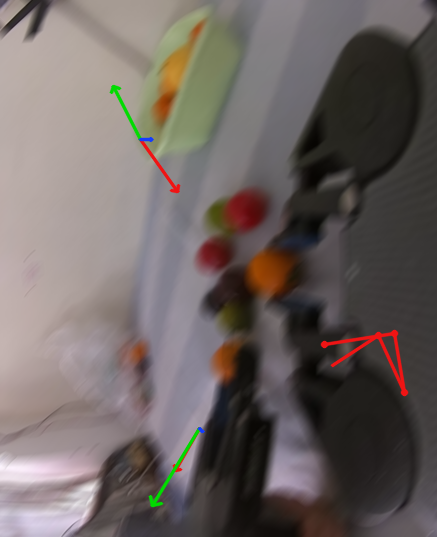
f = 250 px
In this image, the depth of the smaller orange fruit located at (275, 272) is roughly five inches.
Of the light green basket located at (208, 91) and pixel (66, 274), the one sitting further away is pixel (66, 274).
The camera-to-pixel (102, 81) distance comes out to ten inches.
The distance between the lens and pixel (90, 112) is eleven inches.
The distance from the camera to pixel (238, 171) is eight inches.
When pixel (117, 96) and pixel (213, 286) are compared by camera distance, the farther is pixel (117, 96).
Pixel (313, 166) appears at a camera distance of three inches.
